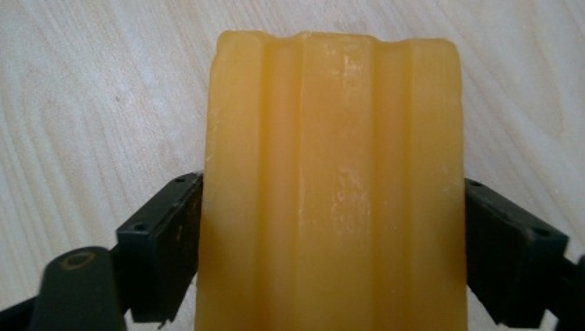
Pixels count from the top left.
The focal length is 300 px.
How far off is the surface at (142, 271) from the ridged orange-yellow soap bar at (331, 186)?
~46mm.
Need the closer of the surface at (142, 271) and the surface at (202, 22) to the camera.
The surface at (142, 271).
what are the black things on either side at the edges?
the gripper's fingers
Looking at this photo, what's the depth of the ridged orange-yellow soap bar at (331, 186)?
~72mm.
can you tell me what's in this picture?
a ridged orange-yellow block, maybe a bar of soap, sits between two black gripper fingers over a pale wood-grain surface.
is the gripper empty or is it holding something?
it looks like it's holding something between its two fingers.
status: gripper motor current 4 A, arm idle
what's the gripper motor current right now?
4 A
